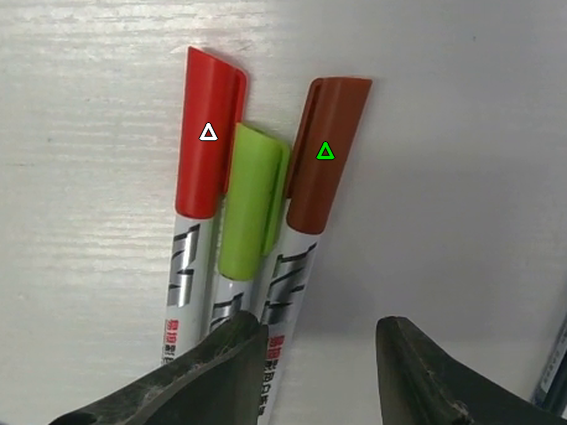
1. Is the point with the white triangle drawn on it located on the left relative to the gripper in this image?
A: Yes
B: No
A: Yes
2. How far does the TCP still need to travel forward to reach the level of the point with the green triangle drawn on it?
26 mm.
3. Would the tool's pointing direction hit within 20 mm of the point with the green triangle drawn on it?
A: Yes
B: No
B: No
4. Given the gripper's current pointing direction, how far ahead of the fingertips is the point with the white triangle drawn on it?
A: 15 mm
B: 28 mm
B: 28 mm
